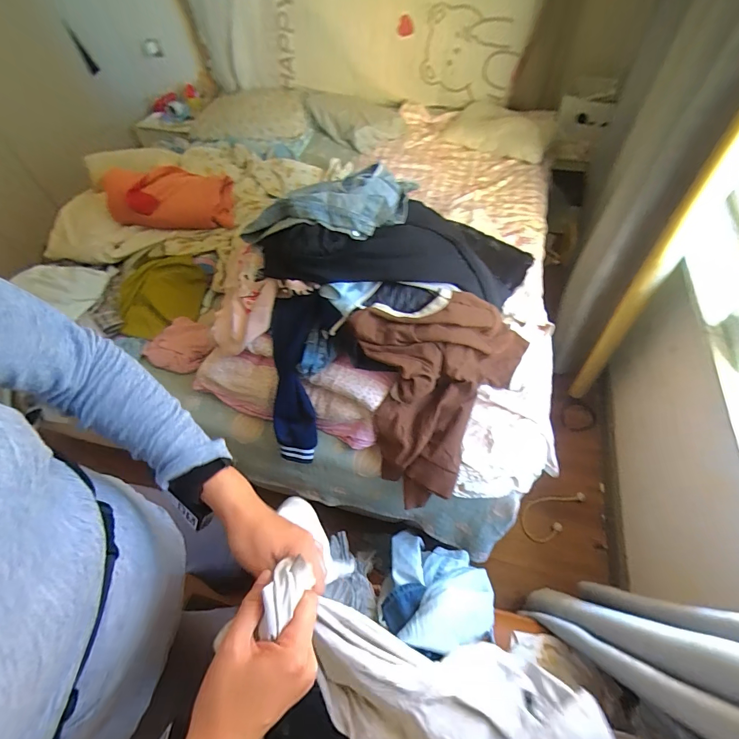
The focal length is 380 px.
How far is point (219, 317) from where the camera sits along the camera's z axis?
0.956m

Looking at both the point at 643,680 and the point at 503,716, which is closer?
the point at 503,716

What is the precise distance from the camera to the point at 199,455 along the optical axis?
0.410 m

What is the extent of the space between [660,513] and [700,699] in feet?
2.760

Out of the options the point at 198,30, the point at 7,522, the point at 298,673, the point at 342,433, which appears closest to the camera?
the point at 7,522

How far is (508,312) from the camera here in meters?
1.088

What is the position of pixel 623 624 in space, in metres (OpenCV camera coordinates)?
(0.462, 0.463, 0.686)

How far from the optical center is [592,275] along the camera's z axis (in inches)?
53.36

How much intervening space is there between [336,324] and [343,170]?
112.1 centimetres

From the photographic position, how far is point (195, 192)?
132.2 cm

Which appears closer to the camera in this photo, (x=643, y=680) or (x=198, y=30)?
(x=643, y=680)

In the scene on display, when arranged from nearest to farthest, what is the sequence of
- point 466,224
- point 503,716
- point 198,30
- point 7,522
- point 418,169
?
point 7,522 → point 503,716 → point 466,224 → point 418,169 → point 198,30

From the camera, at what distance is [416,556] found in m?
0.919

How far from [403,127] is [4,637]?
236.8 centimetres

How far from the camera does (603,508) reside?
1.348m

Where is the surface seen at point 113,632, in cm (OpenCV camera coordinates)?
(-22.9, 23.5, 33.8)

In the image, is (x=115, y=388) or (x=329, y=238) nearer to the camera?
(x=115, y=388)

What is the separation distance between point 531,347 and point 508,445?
1.022 feet

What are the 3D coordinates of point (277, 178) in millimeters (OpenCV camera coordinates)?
(-377, -777, 1539)

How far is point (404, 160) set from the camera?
1.742 metres

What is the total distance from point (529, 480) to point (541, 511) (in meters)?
0.582

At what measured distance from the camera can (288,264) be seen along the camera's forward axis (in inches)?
33.06

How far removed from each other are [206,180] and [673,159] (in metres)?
1.420
